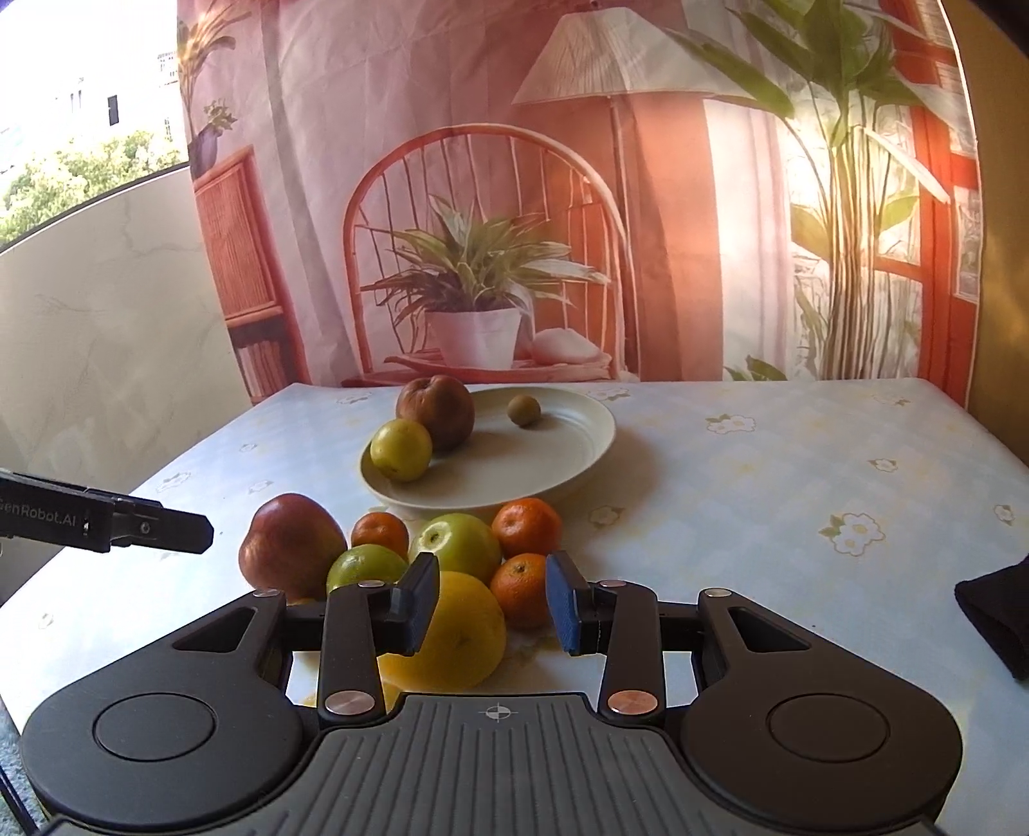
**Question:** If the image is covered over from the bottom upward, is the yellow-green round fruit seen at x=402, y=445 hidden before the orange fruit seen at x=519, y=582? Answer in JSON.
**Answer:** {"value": "no"}

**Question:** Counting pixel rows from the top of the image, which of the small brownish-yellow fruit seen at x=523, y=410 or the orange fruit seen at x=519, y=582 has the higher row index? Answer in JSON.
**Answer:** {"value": "the orange fruit"}

